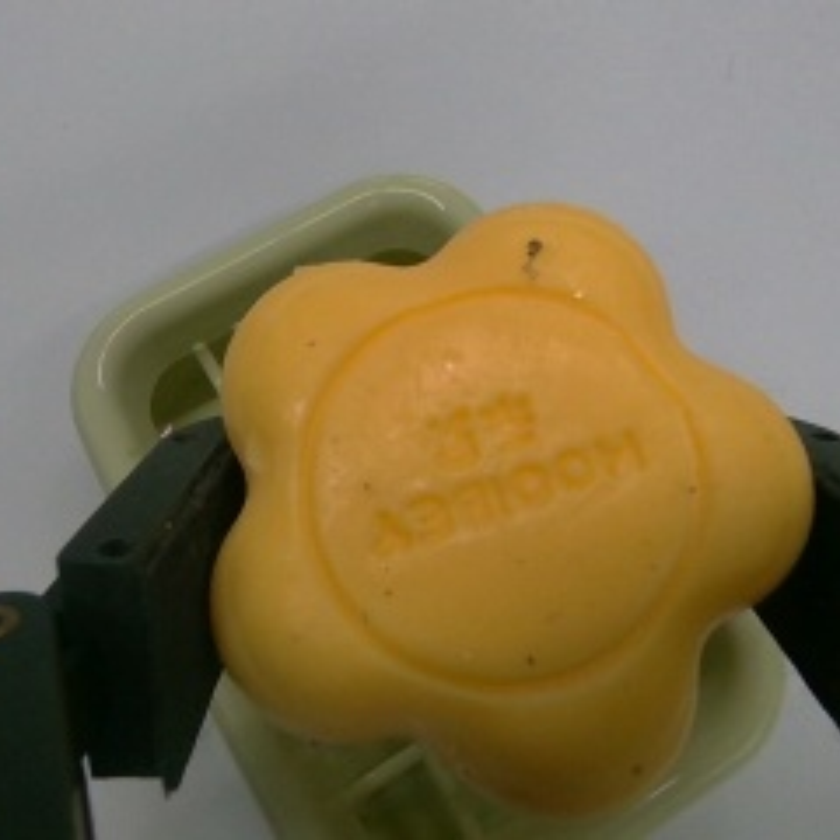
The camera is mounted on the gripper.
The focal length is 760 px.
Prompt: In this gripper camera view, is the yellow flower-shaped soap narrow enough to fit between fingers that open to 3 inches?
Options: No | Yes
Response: Yes

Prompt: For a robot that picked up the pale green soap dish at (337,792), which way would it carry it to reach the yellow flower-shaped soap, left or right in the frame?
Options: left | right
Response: right

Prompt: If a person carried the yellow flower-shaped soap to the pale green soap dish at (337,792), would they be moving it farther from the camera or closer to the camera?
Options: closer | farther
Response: farther

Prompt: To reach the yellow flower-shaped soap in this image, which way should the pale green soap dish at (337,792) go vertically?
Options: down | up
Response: up

